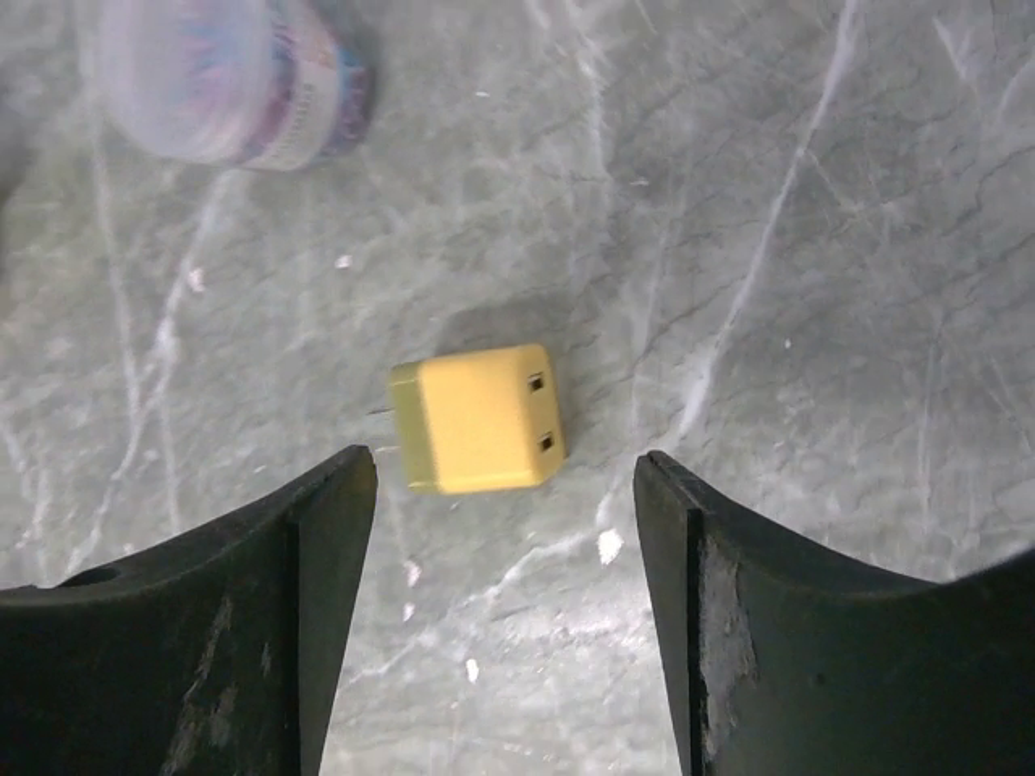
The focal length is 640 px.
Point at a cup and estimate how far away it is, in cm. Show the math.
Position in the image: (227, 80)
Edges: (101, 85), (371, 85)
Span in pixels = 371 - 101 = 270 px
Real span ~ 7.8 cm
Depth = focal length * real span / span in pixels = 640 * 7.8 / 270 = 18.5 cm
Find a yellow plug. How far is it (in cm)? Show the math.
Position in the image: (479, 419)
Edges: (399, 434), (559, 411)
Span in pixels = sqrt((559 - 399)**2 + (434 - 411)**2) = 162 px
Real span ~ 4.9 cm
Depth = focal length * real span / span in pixels = 640 * 4.9 / 162 = 19.4 cm
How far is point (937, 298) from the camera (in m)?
0.15
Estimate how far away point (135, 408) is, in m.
0.28
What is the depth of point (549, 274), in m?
0.20
